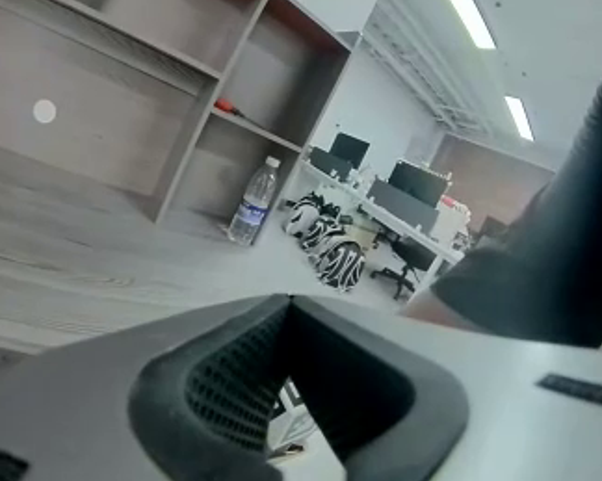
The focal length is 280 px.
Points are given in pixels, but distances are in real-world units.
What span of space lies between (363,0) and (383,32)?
3277 mm

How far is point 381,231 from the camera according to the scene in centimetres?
339.3

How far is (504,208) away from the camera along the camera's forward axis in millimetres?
4071

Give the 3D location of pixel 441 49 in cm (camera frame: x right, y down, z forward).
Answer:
(178.0, -223.5, 270.2)

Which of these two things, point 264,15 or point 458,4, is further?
point 458,4

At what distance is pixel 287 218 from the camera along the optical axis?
3402 mm

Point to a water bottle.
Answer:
[248,203]

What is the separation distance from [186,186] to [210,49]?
339 mm

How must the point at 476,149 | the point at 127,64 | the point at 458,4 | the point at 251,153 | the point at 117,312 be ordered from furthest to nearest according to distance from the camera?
the point at 476,149 → the point at 458,4 → the point at 251,153 → the point at 127,64 → the point at 117,312

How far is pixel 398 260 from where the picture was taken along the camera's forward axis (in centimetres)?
383.9

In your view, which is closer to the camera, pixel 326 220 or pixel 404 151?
pixel 326 220

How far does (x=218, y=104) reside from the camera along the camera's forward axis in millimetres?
534

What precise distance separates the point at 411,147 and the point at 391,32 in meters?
2.365

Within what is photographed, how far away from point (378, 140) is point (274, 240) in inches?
111.02

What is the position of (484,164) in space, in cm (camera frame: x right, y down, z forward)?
(321.7, -117.5, 431.4)

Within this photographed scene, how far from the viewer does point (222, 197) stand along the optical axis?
0.731m

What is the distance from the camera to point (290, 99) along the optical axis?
66.2 centimetres

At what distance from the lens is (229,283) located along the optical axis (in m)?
0.522
